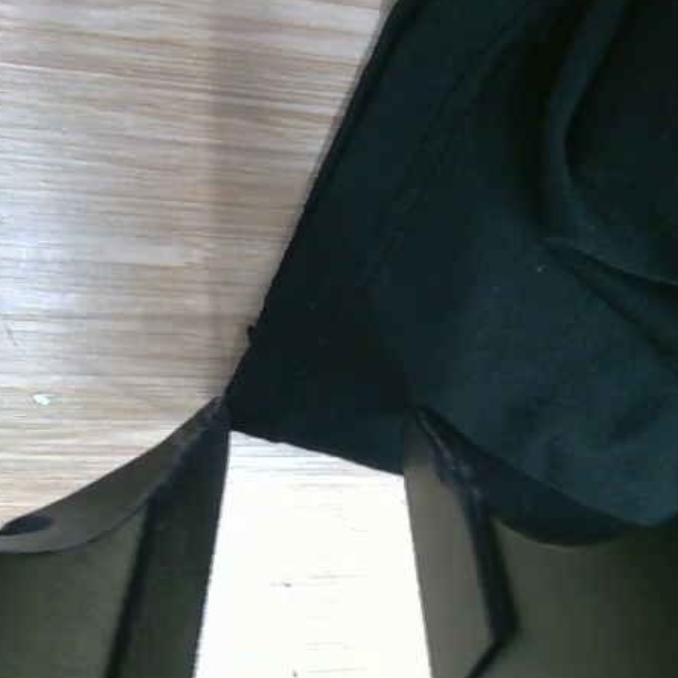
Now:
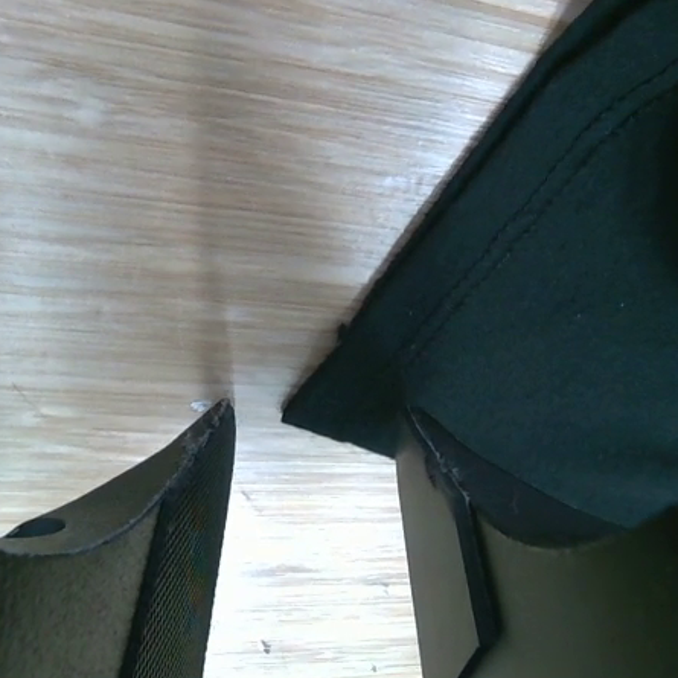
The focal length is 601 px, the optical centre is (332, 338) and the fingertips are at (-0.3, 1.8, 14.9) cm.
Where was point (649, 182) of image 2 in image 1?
[504, 143]
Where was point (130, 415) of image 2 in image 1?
out of view
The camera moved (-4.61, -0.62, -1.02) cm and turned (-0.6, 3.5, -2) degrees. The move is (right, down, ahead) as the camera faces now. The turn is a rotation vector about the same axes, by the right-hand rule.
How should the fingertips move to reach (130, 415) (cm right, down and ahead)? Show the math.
In image 1: out of view, so can't triangulate
Depth: about 14.8 cm
Right of the camera = (x - centre x) * depth / focal length = (130 - 332) * 14.8 / 601 = -5.0 cm
Down from the camera = (y - centre y) * depth / focal length = (415 - 338) * 14.8 / 601 = 1.9 cm
From the fingertips = (right, down, depth) - fingertips = (-5.0, 1.9, 14.8) - (-0.3, 1.8, 14.9) = (-4.7, 0.1, -0.1) cm
Between the fingers? maybe
